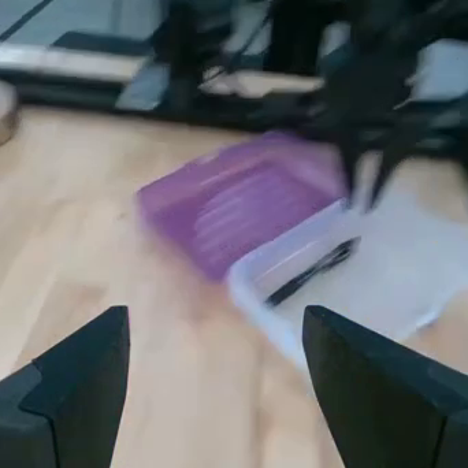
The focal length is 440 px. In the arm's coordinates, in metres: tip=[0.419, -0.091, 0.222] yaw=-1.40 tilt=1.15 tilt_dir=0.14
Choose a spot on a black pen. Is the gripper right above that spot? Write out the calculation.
Black pen: at (344, 251)
Where the gripper would land: below the image
Offset right in the image: about 0.166 m
Offset up in the image: about 0.248 m
Image right, in the arm's axes = (cos(yaw), sin(yaw)) = (cos(-1.40), sin(-1.40)) = (0.170, -0.985)
Image up, in the arm's axes = (-sin(yaw), cos(yaw)) = (0.985, 0.170)
Move = offset right * image right + offset up * image up = 0.166 * (0.170, -0.985) + 0.248 * (0.985, 0.170) = (0.273, -0.121) m
Goal = tip + move = (0.419, -0.091) + (0.273, -0.121) = (0.692, -0.212) m
Length of the move = sqrt(0.273^2 + (-0.121)^2) = 0.299 m
Lined up (within 0.02 m)? 0.299 >= 0.02, so no
